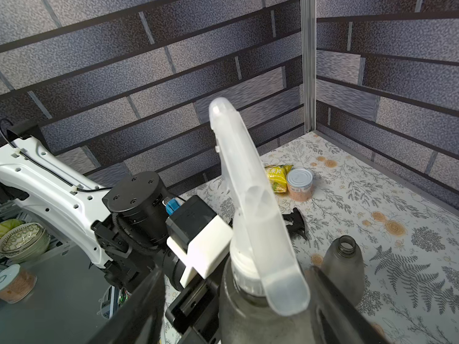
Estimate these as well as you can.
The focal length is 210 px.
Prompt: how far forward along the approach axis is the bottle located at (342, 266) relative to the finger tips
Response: 179 millimetres.

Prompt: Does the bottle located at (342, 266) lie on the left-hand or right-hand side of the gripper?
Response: Right.

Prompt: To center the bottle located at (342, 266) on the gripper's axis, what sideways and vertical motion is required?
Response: 183 millimetres to the right and 218 millimetres down.

